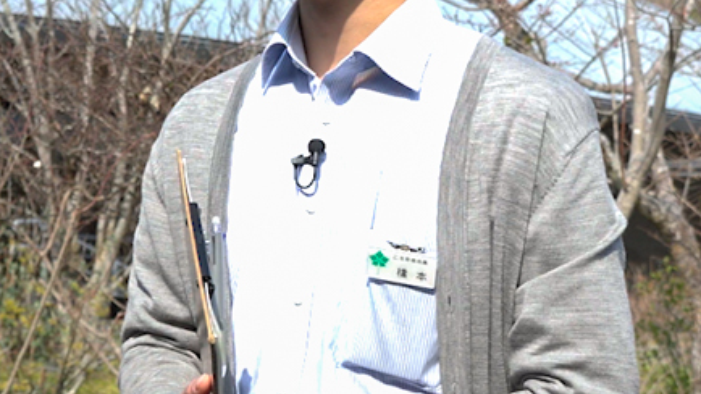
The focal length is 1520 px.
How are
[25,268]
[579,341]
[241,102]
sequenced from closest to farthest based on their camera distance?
[579,341], [241,102], [25,268]

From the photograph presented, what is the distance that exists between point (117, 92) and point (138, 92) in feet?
0.59

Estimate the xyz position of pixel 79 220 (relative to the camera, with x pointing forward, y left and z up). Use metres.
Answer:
(6.88, 1.21, -0.10)

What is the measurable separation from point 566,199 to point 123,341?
2.15 ft

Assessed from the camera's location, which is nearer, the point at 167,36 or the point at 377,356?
the point at 377,356

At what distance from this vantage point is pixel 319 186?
5.73 ft

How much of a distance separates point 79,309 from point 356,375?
5.57 meters

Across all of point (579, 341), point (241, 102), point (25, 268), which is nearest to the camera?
point (579, 341)

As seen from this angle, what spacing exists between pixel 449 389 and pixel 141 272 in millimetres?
477

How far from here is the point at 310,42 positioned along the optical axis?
1.89 m

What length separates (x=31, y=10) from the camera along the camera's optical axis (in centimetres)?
842

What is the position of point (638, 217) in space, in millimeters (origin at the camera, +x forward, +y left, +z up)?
(16067, -3052, -214)

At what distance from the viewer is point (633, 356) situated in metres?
1.68

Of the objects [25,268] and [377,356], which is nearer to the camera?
[377,356]

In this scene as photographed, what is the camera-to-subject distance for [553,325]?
5.34 feet

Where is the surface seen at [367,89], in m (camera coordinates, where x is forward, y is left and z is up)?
(1.79, -0.02, 0.13)

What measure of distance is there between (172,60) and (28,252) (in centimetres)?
140

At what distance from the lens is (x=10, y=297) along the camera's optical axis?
25.7 ft

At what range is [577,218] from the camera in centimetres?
166

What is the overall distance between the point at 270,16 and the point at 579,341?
26.4 ft

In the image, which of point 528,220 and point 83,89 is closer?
point 528,220

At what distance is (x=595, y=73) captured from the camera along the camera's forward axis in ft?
34.3

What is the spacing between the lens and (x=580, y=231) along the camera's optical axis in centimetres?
165
